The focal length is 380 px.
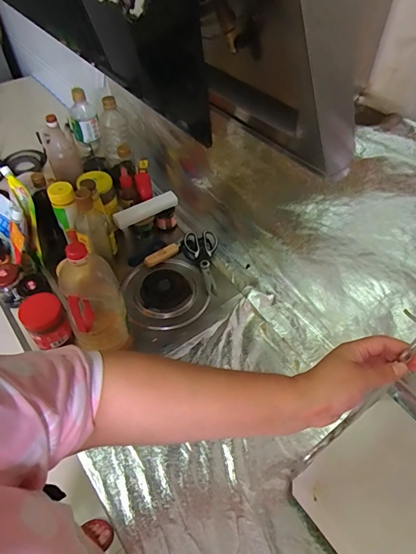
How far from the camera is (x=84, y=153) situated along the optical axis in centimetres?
111.0

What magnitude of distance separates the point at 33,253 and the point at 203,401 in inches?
28.36

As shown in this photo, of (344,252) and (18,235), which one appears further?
(18,235)

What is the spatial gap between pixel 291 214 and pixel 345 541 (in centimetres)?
54.9

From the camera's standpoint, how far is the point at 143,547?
596 mm

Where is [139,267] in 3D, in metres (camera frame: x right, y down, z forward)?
(-0.172, -0.023, 0.951)

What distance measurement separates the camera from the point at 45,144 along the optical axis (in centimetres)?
126.7

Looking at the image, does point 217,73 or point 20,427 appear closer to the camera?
point 20,427

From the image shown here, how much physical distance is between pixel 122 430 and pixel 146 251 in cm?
63.2

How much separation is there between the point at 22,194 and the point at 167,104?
1.833 ft

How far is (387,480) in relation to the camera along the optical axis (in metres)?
0.610

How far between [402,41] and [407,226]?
237 mm

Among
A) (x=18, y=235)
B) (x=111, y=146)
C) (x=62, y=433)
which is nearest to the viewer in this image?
(x=62, y=433)

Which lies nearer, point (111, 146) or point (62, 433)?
point (62, 433)

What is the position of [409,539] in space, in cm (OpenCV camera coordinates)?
(29.8, 38.9, 56.0)

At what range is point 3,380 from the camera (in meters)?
0.299

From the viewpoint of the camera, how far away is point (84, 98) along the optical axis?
0.990m

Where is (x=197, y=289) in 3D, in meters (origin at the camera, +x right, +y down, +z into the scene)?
(-0.025, 0.029, 0.907)

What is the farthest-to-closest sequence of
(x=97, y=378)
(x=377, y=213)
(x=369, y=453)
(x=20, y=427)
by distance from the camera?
(x=369, y=453)
(x=377, y=213)
(x=97, y=378)
(x=20, y=427)

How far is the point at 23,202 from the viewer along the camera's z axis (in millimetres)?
904

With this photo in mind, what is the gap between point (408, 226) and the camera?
0.546 meters

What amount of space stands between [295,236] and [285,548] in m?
0.535

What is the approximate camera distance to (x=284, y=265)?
831 millimetres
